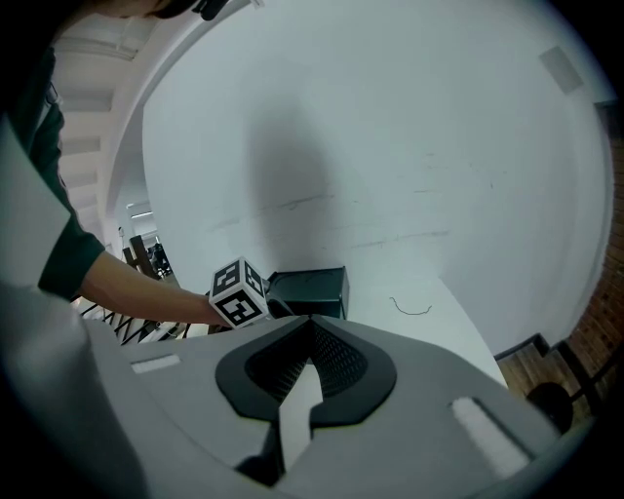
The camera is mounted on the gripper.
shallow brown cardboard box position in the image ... Not in view.
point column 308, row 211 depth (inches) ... 15.8
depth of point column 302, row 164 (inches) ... 14.2
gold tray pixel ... Not in the image.
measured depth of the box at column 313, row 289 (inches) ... 14.5
